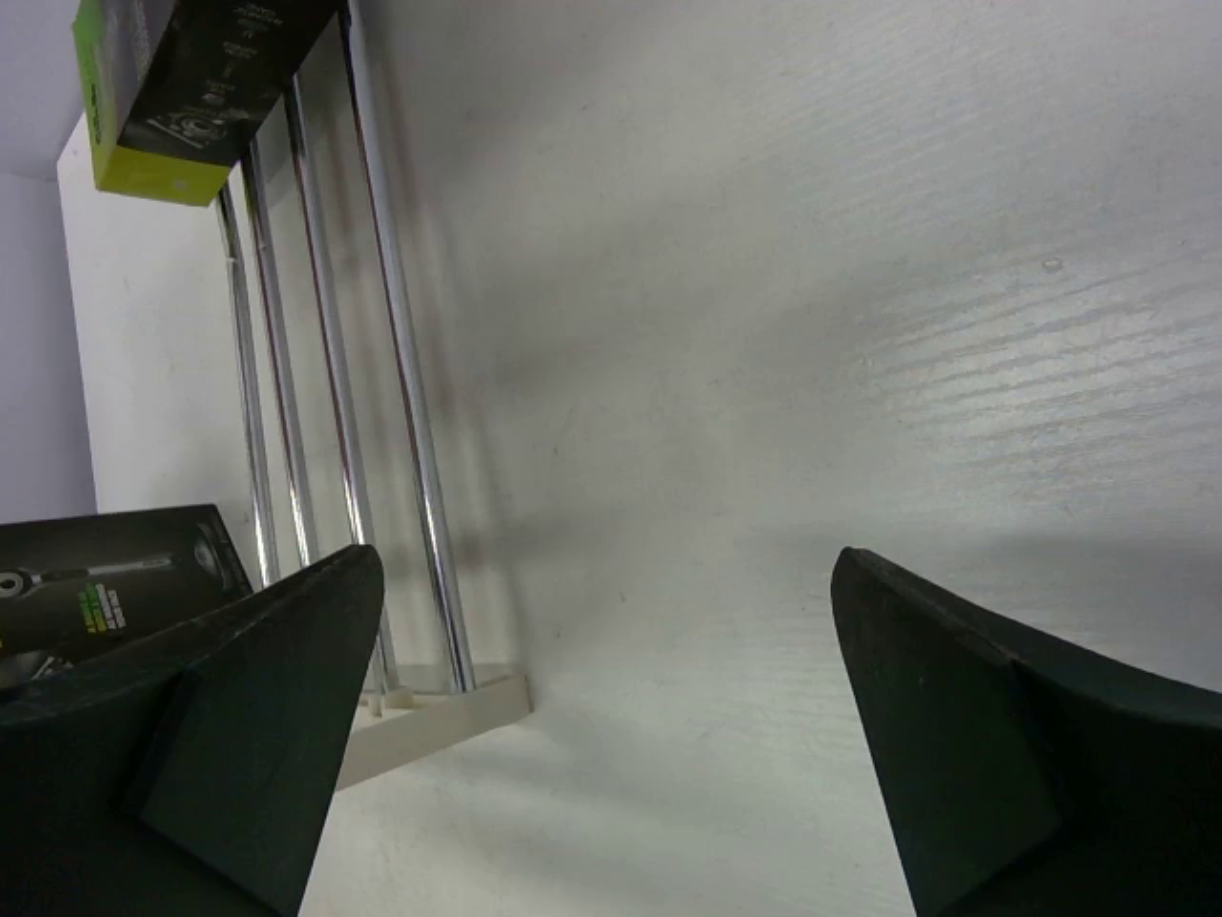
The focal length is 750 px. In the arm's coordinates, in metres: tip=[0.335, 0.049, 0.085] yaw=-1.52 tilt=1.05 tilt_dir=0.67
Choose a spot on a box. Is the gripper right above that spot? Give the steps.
Box: pixel (184, 77)
Going straight down, the gripper lands at: (802, 507)
Error right in the picture ≈ -0.263 m
Error up in the picture ≈ 0.168 m
Picture right, in the arm's axes = (cos(yaw), sin(yaw)) = (cos(-1.52), sin(-1.52)) = (0.051, -0.999)
Picture up, in the arm's axes = (-sin(yaw), cos(yaw)) = (0.999, 0.051)
Move = error right × picture right + error up × picture up = -0.263 × (0.051, -0.999) + 0.168 × (0.999, 0.051) = (0.154, 0.271) m
Target = tip + move = (0.335, 0.049) + (0.154, 0.271) = (0.489, 0.320) m
Distance to move = √(0.154² + 0.271²) = 0.312 m
Lined up (within 0.02 m)? 0.312 ≥ 0.02, so no
